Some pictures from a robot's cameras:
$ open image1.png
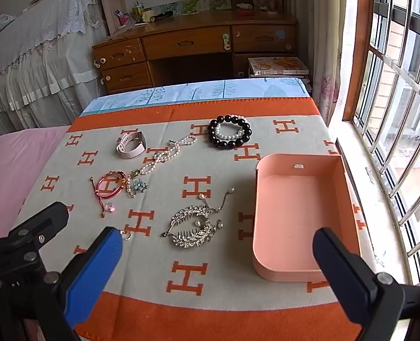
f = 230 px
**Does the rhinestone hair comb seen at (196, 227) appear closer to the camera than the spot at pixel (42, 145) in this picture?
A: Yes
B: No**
A

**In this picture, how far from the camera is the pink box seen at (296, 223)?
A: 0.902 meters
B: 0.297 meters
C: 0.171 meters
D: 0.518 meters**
B

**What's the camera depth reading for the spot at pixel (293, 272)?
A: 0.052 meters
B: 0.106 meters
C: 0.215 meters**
C

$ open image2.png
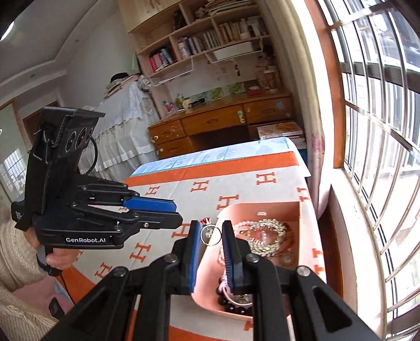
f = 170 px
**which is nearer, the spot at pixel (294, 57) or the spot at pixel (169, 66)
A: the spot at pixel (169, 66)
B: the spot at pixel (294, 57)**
B

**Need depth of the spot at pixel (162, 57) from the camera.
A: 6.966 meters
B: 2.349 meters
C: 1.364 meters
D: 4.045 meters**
C

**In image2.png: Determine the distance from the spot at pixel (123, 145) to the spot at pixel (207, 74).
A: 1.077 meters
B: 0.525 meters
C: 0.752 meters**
A

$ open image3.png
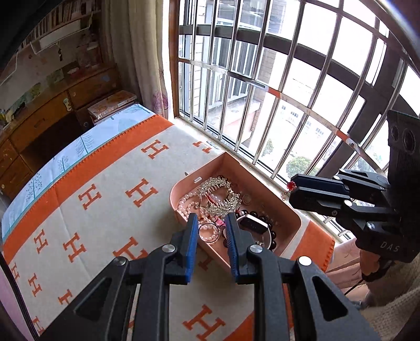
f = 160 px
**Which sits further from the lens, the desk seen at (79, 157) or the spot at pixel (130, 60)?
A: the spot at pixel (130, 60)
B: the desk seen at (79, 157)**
A

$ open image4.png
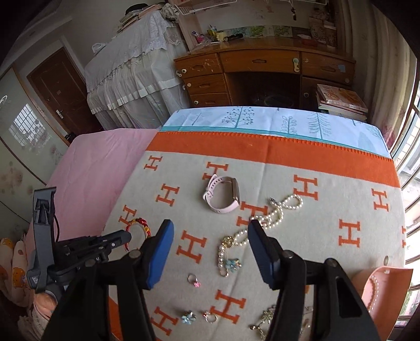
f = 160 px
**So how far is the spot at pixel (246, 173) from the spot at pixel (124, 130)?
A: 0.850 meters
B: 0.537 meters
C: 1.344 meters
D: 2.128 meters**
A

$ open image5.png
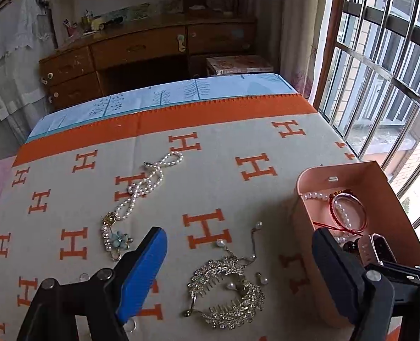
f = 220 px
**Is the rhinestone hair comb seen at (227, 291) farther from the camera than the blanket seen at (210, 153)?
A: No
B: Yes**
A

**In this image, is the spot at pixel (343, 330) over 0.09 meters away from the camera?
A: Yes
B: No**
A

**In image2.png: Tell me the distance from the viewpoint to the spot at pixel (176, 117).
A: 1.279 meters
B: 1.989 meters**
A

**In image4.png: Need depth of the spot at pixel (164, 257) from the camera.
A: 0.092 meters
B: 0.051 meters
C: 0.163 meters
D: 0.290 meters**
A

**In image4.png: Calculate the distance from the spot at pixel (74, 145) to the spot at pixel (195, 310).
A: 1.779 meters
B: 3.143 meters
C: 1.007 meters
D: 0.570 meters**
A

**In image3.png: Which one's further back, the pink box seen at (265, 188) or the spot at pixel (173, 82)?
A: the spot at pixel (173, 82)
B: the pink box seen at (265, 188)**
A

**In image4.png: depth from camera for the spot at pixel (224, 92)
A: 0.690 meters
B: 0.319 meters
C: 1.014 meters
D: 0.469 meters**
C

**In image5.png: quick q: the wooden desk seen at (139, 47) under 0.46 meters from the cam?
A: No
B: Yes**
A

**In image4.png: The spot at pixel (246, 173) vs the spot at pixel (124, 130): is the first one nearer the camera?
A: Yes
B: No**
A

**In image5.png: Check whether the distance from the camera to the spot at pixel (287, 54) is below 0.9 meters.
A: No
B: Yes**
B

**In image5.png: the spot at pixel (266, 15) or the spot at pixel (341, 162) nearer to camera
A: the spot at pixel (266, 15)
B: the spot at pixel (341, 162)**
B

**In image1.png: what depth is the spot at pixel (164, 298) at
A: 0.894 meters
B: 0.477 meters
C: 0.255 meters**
C

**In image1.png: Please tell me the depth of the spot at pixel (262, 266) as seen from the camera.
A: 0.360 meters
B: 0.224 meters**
B

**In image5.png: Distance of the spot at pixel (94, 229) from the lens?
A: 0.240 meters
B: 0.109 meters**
A

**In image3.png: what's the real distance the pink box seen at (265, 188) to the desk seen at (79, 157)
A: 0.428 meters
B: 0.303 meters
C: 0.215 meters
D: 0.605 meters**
A

